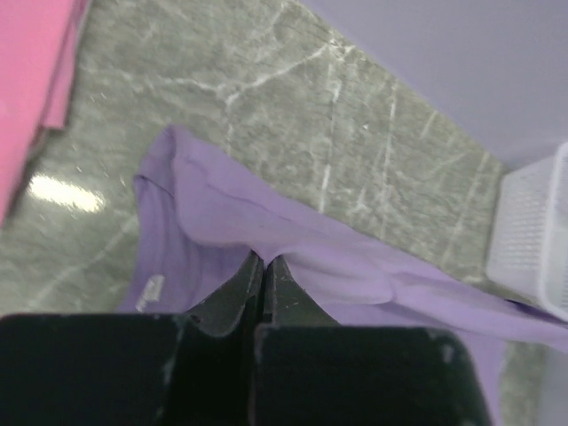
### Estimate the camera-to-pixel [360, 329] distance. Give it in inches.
1.3 in

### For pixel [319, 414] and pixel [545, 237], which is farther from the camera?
pixel [545, 237]

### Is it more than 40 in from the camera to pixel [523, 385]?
no

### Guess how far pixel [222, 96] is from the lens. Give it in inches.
14.0 in

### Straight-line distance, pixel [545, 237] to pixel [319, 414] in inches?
23.4 in

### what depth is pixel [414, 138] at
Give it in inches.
19.9 in

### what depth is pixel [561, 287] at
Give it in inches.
26.6 in

